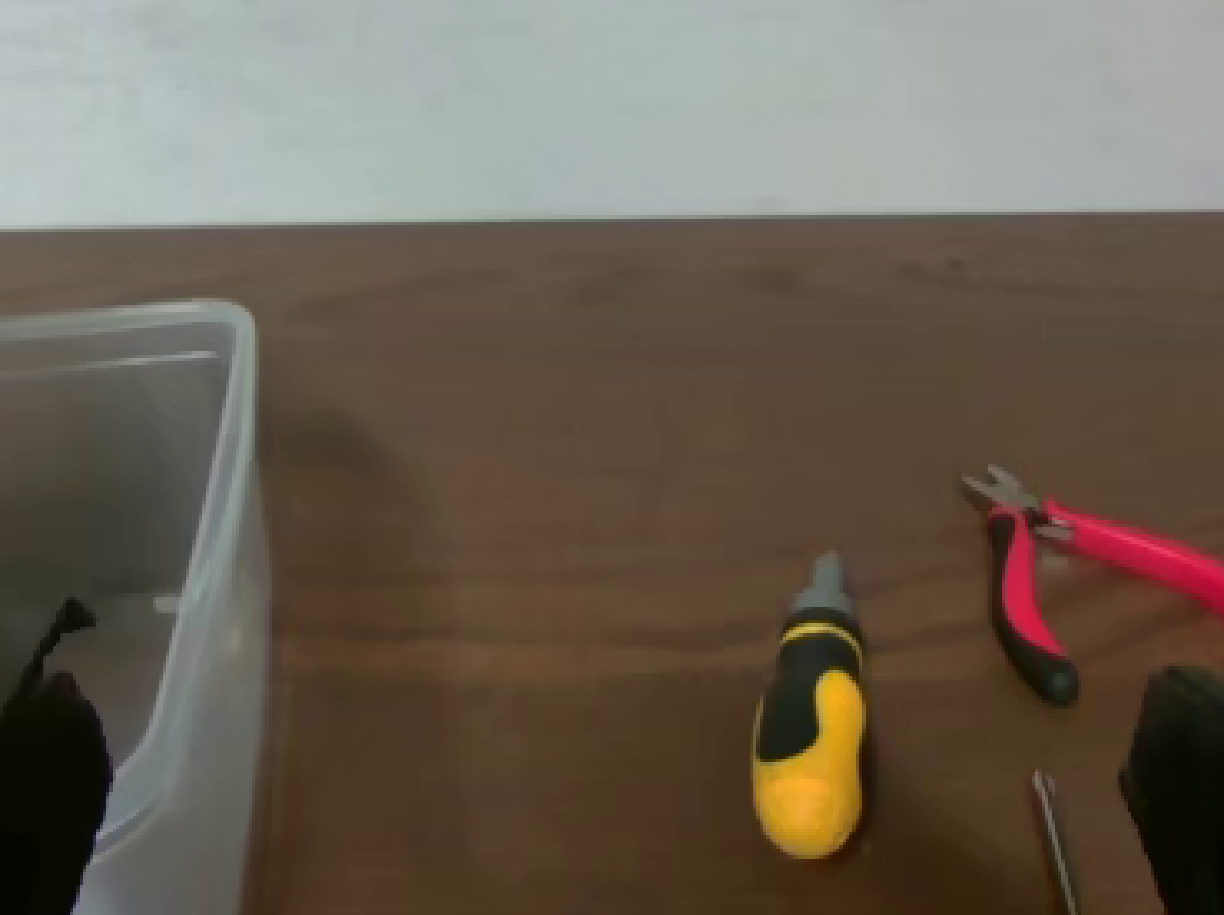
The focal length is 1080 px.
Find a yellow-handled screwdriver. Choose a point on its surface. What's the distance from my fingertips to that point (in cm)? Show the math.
Where the fingertips would meet: pixel (605, 758), depth ~ 9.5 cm
Yellow-handled screwdriver: pixel (811, 711), depth ~ 27.3 cm
Forward = object depth - fingertip depth = 27.3 - 9.5 = 17.8 cm
Right of the fingertips ~ 5.2 cm
Down from the fingertips ~ 5.4 cm
Straight-line distance = sqrt(forward**2 + right**2 + down**2) = sqrt(17.8**2 + 5.2**2 + 5.4**2) = 19.3 cm
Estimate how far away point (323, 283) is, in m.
0.551
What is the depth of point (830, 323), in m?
0.510
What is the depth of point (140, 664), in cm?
32.8
